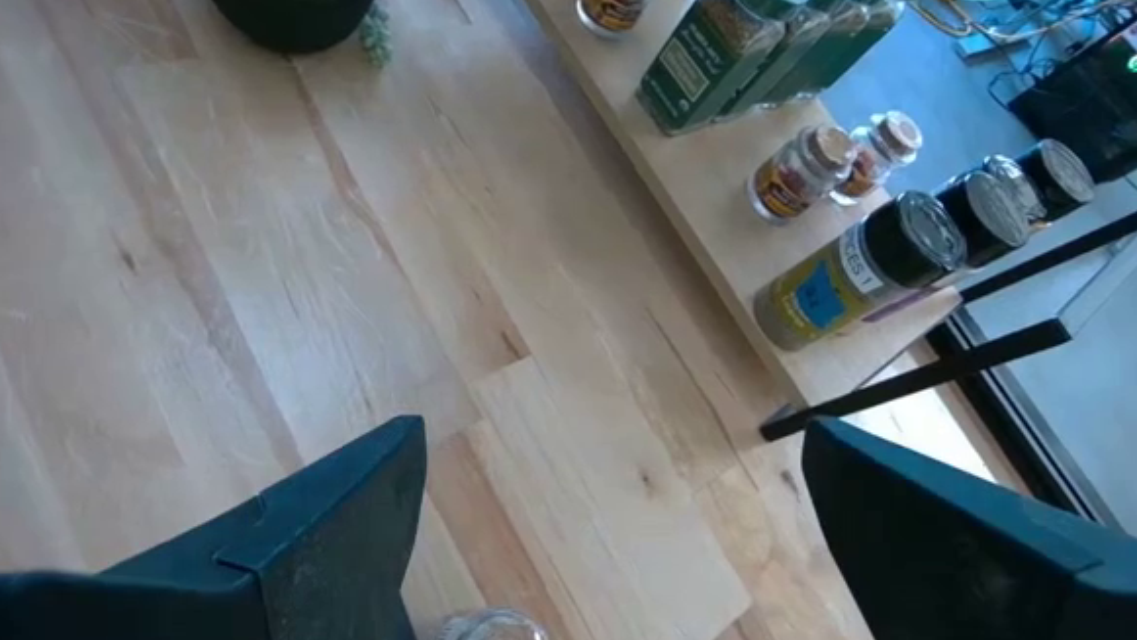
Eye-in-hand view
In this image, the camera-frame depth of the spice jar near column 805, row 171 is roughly thirty-eight centimetres.
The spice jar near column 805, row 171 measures four centimetres across.
